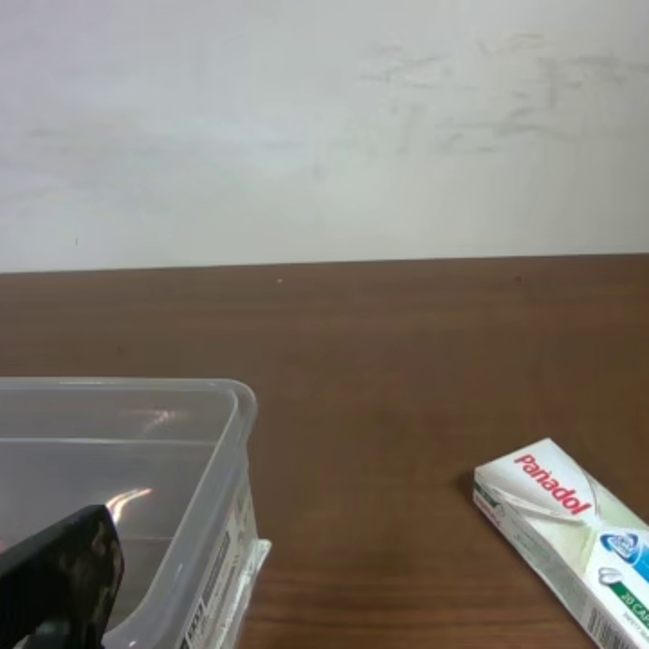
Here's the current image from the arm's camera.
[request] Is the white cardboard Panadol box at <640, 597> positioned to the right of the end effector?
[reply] yes
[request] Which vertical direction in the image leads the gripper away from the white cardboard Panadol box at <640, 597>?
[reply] up
